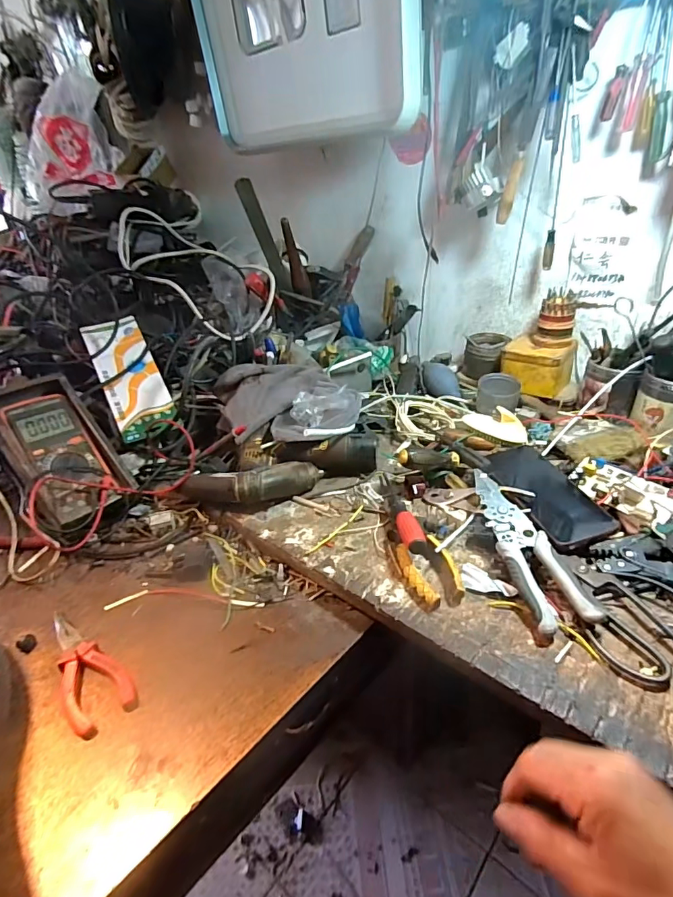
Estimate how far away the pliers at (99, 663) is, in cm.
45.8
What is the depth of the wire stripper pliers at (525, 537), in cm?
50.1
